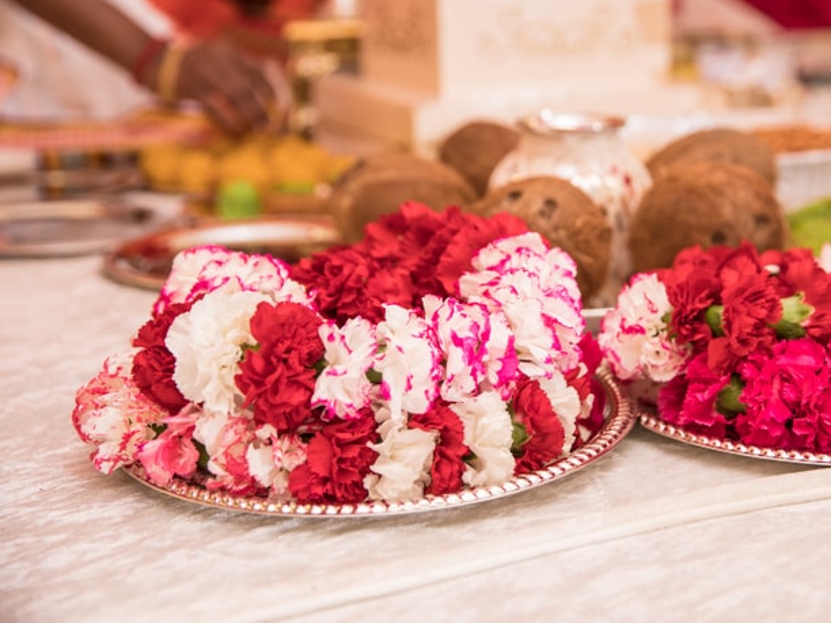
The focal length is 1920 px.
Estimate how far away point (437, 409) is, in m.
1.044
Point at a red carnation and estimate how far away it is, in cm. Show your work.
Pixel: (281, 364)
Edge pixels: (274, 426), (288, 303)
Apparent size = √((288 − 274)² + (426 − 303)²) = 124 px
Actual size ≈ 6.7 cm
Distance from the camera = focal length × actual size ÷ apparent size = 1920 × 6.7 ÷ 124 = 103.7 cm
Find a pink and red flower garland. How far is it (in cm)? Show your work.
Pixel: (355, 367)
Edge pixels: (78, 403), (591, 338)
Apparent size = √((591 − 78)² + (403 − 338)²) = 517 px
Actual size ≈ 28.4 cm
Distance from the camera = focal length × actual size ÷ apparent size = 1920 × 28.4 ÷ 517 = 105.5 cm
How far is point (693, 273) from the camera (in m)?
1.144
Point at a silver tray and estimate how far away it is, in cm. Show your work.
Pixel: (425, 504)
Edge pixels: (136, 479), (633, 426)
Apparent size = √((633 − 136)² + (479 − 426)²) = 500 px
Actual size ≈ 27.5 cm
Distance from the camera = focal length × actual size ÷ apparent size = 1920 × 27.5 ÷ 500 = 105.6 cm
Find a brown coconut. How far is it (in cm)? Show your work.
Pixel: (705, 212)
Edge pixels: (630, 225), (777, 200)
Apparent size = √((777 − 630)² + (225 − 200)²) = 149 px
Actual size ≈ 10.5 cm
Distance from the camera = focal length × actual size ÷ apparent size = 1920 × 10.5 ÷ 149 = 135.3 cm
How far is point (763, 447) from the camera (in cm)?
110.3
